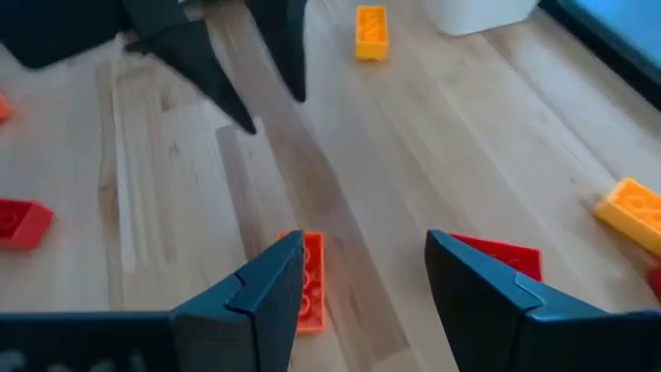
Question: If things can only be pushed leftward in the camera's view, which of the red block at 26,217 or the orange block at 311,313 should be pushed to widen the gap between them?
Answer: the red block

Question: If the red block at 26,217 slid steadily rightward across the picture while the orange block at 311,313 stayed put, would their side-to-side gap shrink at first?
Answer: yes

